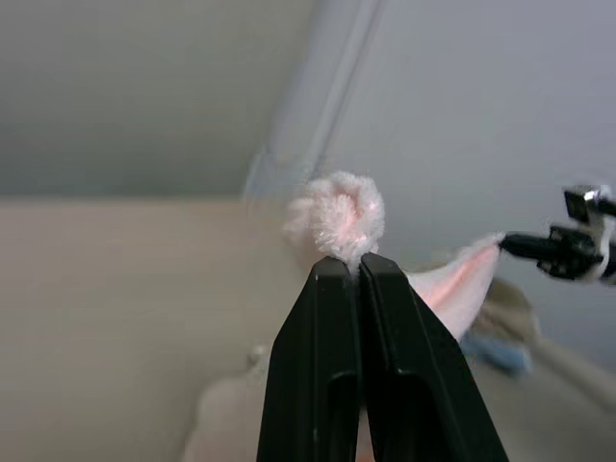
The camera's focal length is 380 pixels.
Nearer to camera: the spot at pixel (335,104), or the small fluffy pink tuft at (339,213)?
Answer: The small fluffy pink tuft at (339,213)
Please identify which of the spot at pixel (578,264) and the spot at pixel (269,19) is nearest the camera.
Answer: The spot at pixel (578,264)
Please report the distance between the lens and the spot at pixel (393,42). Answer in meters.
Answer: 0.902 metres
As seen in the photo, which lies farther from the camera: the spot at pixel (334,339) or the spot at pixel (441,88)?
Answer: The spot at pixel (441,88)
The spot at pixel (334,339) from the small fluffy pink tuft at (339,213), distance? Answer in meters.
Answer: 0.044 metres
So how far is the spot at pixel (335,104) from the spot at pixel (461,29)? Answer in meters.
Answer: 0.329 metres
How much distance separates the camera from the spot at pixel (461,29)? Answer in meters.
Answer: 0.839 metres
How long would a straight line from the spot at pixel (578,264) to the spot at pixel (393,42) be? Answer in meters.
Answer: 0.707 metres
